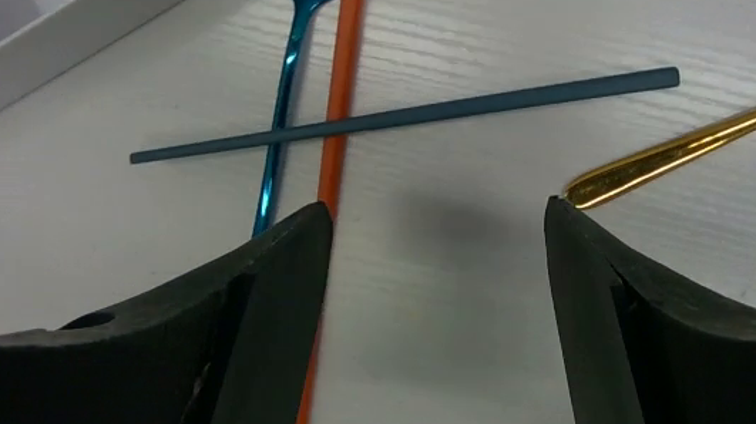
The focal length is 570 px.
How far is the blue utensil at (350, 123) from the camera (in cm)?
19.9
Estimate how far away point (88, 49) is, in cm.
20.1
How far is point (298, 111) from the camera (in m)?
0.200
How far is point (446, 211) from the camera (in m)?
0.197
